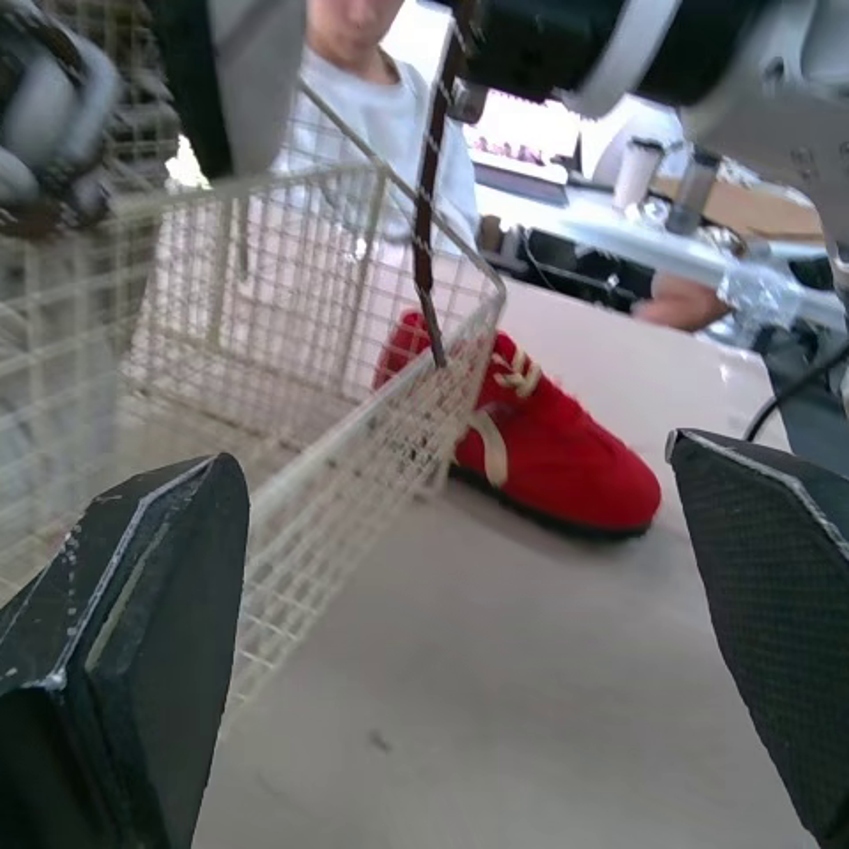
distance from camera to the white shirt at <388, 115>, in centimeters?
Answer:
The depth is 105.8 cm.
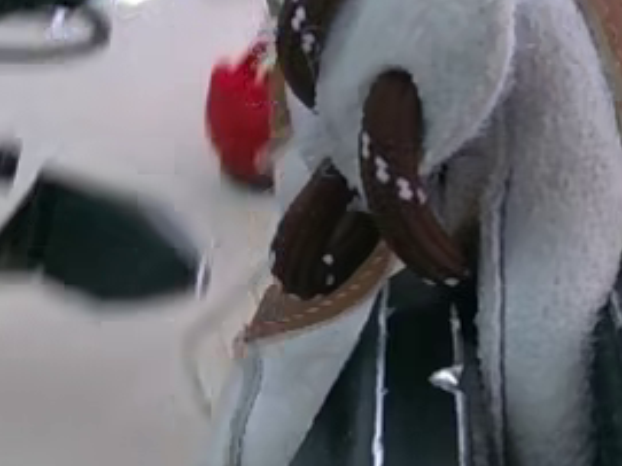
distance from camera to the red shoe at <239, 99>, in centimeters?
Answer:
The depth is 45.4 cm.
